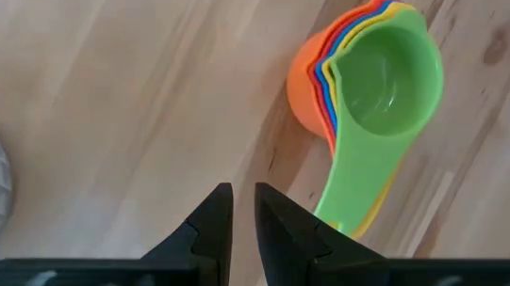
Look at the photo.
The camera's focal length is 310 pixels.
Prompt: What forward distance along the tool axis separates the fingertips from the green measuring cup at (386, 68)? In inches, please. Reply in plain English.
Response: The remaining forward travel before the fingers are even with the green measuring cup at (386, 68) is 3.7 inches.

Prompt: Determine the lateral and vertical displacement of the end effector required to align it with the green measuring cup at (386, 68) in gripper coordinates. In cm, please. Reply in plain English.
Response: The in-plane displacement from the gripper axis to the green measuring cup at (386, 68) amounts to 9.3 centimetres right and 3.6 centimetres up.

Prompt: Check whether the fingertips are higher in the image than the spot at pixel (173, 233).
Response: Yes.

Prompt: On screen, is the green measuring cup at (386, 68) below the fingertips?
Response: No.

